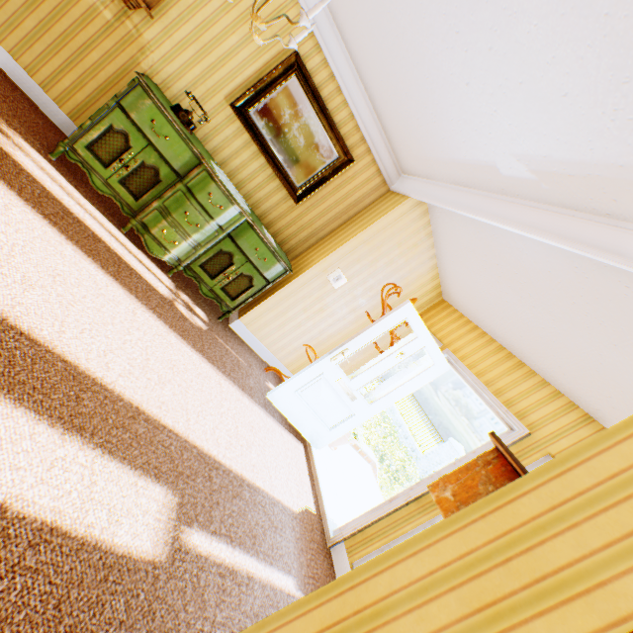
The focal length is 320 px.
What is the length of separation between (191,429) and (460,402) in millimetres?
75821

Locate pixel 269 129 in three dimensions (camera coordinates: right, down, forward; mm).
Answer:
(-593, -2364, 3992)

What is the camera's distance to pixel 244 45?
357cm

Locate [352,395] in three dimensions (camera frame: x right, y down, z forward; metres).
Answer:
(0.47, 1.01, 4.08)

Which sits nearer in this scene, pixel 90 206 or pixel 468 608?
pixel 468 608

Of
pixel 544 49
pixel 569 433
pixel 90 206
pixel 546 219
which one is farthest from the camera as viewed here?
pixel 90 206

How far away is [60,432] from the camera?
1.66 meters

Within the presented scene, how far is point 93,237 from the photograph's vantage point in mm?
2922

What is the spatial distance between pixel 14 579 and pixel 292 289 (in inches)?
141

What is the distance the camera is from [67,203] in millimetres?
2895

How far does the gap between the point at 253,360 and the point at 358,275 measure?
192 centimetres

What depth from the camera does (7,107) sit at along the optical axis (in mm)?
2969

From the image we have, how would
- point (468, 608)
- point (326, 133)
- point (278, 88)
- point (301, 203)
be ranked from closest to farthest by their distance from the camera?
1. point (468, 608)
2. point (278, 88)
3. point (326, 133)
4. point (301, 203)

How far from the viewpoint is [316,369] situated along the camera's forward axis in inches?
154

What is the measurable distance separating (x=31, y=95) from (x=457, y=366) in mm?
5726

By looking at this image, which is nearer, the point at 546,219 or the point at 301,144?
the point at 546,219

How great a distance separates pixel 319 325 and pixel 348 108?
2925mm

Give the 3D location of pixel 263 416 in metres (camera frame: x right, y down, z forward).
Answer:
(-0.62, 1.18, 3.73)

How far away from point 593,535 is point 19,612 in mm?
2116

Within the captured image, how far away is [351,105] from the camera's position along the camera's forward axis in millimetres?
4023

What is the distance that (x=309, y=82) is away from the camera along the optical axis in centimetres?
382

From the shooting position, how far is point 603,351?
242 cm

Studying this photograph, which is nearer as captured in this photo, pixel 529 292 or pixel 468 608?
pixel 468 608
